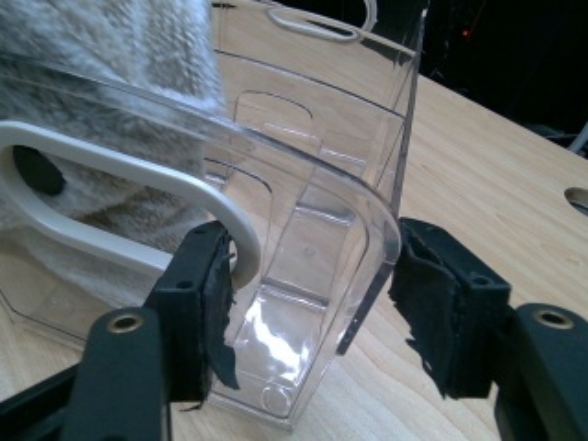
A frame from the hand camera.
Operator: how far away is the cloth at x=101, y=46 from the camera in this shot
Robot: Approximately 0.116 metres
Operator: Find the depth of the spot at pixel x=513, y=230.
Robot: Approximately 0.323 metres
Operator: Quick one: depth of the spot at pixel x=585, y=133?
Robot: Approximately 1.710 metres
Operator: When you look at this picture and think about how far things are from the camera, which would you say is nearer, the spot at pixel x=493, y=350 or the spot at pixel x=504, y=236?
Robot: The spot at pixel x=493, y=350
Operator: The spot at pixel x=116, y=316 or the spot at pixel x=247, y=215, farther from camera?
Robot: The spot at pixel x=247, y=215
